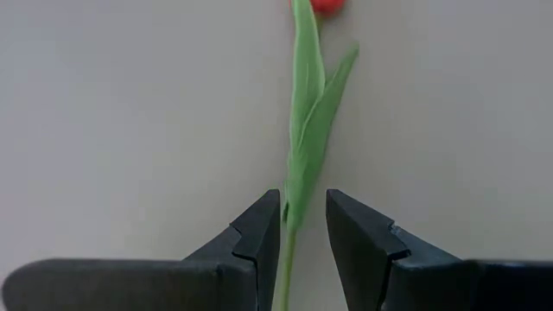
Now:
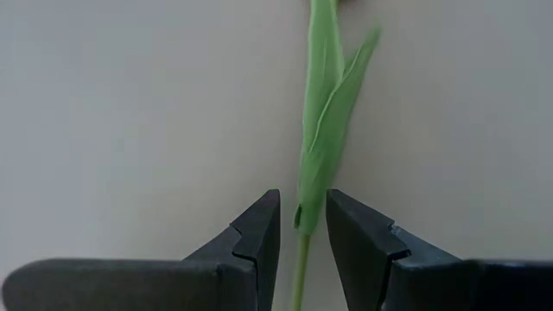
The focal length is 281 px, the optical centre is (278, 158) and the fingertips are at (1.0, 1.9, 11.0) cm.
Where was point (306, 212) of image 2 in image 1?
[292, 208]
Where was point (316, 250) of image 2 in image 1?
[304, 244]
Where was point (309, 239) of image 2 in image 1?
[295, 234]
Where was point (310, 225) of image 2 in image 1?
[296, 220]
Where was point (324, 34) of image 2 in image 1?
[309, 52]
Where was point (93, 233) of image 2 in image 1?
[104, 232]
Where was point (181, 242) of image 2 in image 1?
[185, 239]
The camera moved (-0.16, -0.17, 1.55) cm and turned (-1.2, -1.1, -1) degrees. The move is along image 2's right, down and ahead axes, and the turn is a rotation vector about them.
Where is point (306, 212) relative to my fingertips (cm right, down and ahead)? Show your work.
Match in image 1: (292, 208)
Lens distortion: small
With the camera's turn undone = (292, 208) rotated by (1.2, 1.1, 1) degrees = (297, 202)
Disparity in y = 202 − 212 = -10 px
Pixels from centre = 202 − 158 = 44 px
Depth = (focal length × move down − pixels from centre × move ahead) ÷ disparity = (281 × (-0.17) − 44 × 1.55) ÷ (-10) = (-47.77 − 68.2) ÷ (-10) = -115.97 ÷ (-10) = 11.6 cm
Right of the camera = (x − centre x) × depth ÷ focal length = (306 − 278) × 11.6 ÷ 281 = 1.2 cm
Down from the camera = (y − centre y) × depth ÷ focal length = (212 − 158) × 11.6 ÷ 281 = 2.2 cm
From the fingertips = (right, down, depth) − fingertips = (1.2, 2.2, 11.6) − (1.0, 1.9, 11.0) = (0.2, 0.3, 0.6) cm
Between the fingers? yes
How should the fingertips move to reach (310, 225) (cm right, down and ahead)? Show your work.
Match in image 1: (296, 220)
Lens distortion: small
With the camera's turn undone = (296, 220) rotated by (1.2, 1.1, 1) degrees = (300, 214)
Disparity in y = 214 − 225 = -11 px
Pixels from centre = 214 − 158 = 56 px
Depth = (focal length × move down − pixels from centre × move ahead) ÷ disparity = (281 × (-0.17) − 56 × 1.55) ÷ (-11) = (-47.77 − 86.8) ÷ (-11) = -134.57 ÷ (-11) = 12.2 cm
Right of the camera = (x − centre x) × depth ÷ focal length = (310 − 278) × 12.2 ÷ 281 = 1.4 cm
Down from the camera = (y − centre y) × depth ÷ focal length = (225 − 158) × 12.2 ÷ 281 = 2.9 cm
From the fingertips = (right, down, depth) − fingertips = (1.4, 2.9, 12.2) − (1.0, 1.9, 11.0) = (0.4, 1.0, 1.2) cm
Between the fingers? maybe
